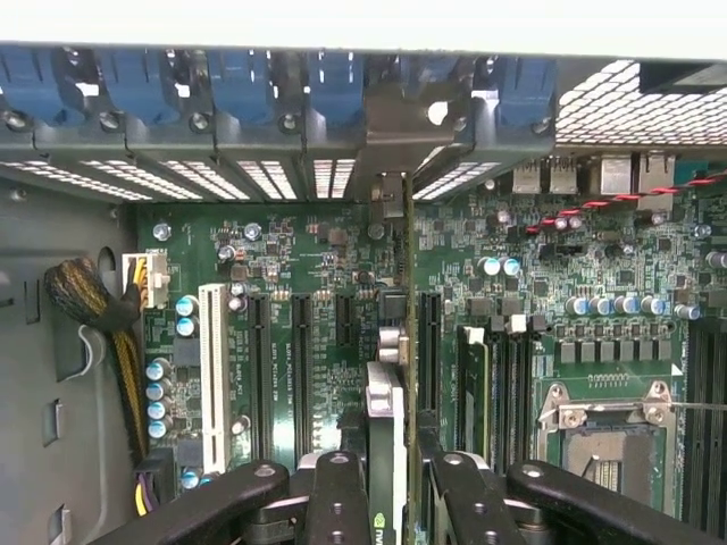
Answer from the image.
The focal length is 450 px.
The distance from the camera to the green motherboard near (318, 295) is 218 mm.
Of the surface at (398, 132) and the surface at (232, 168), the one with the larger depth is the surface at (232, 168).
The z-distance from the camera to the surface at (150, 43) is 63 mm.
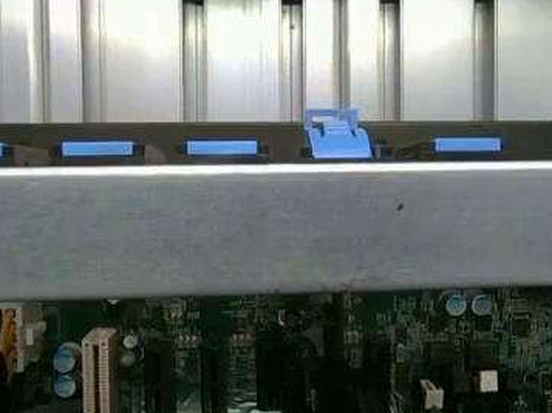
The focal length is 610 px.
The distance from the camera to the motherboard near (520, 347) is 236 mm.
Of the surface at (138, 153) and the surface at (498, 324), the one with the larger depth is the surface at (498, 324).
The z-distance from the camera to the surface at (39, 132) is 238 mm.
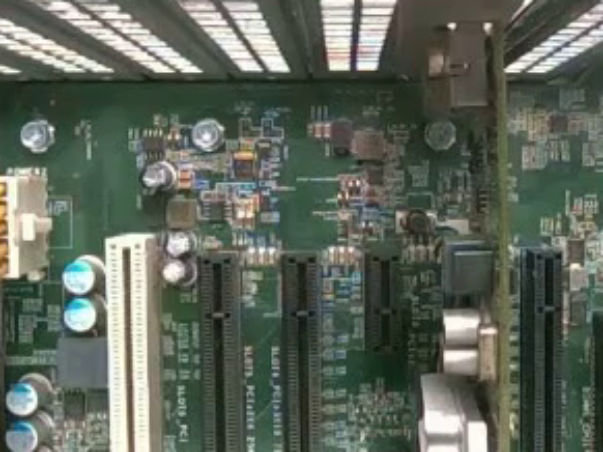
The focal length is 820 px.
The distance from the camera to the motherboard near (332, 229) is 211 mm.
Of the surface at (591, 363) and the gpu near (454, 413), the one with the larger depth is the surface at (591, 363).
The z-distance from the camera to the surface at (166, 411) is 215 mm.
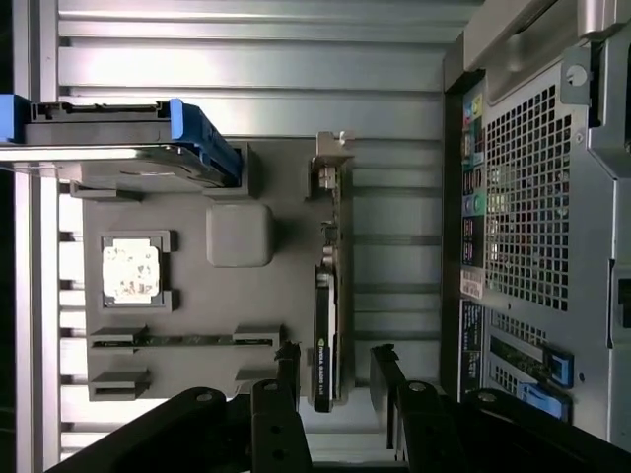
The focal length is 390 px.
The distance from the camera to the gpu near (329, 297) is 240 mm.
Of the surface at (141, 169) and the surface at (23, 125), the one with the larger depth is the surface at (141, 169).
The z-distance from the camera to the surface at (594, 94) is 168 mm.
